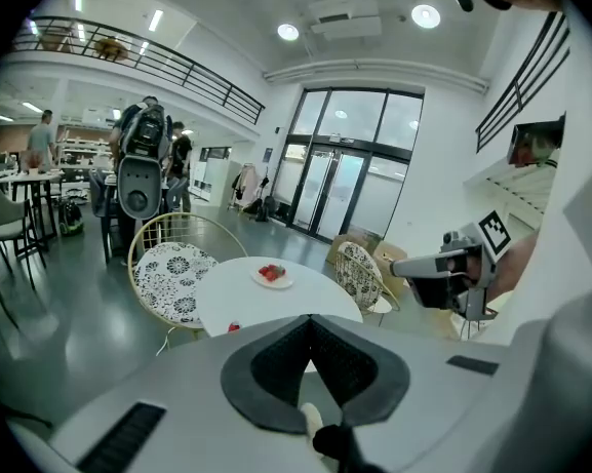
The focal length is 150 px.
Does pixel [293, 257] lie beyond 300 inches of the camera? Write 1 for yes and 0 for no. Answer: 0
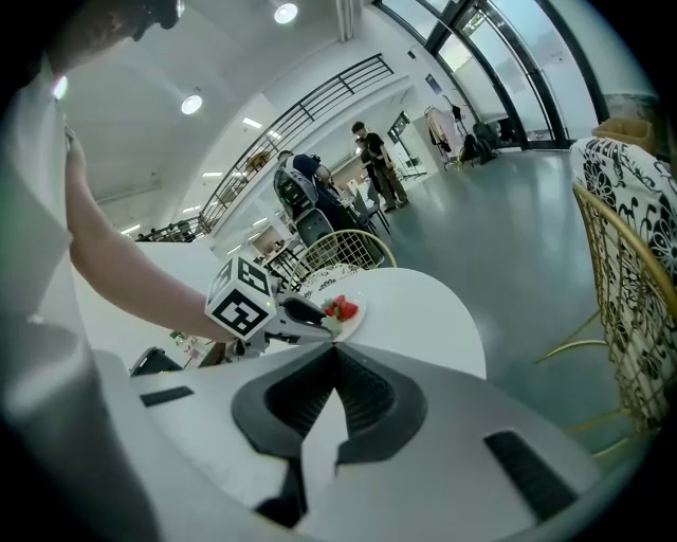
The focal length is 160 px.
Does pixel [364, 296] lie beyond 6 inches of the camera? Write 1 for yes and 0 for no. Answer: 1
